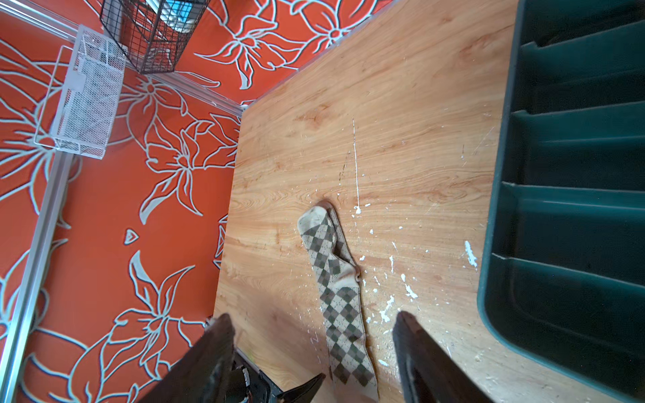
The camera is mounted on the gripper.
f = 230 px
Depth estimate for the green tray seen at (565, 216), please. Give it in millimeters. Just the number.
217
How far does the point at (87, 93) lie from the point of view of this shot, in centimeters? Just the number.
51.4
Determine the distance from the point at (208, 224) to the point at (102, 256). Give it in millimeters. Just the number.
278
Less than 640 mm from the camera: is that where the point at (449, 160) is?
yes
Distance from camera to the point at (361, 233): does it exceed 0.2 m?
yes
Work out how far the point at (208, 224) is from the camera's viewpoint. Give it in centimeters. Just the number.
80.0
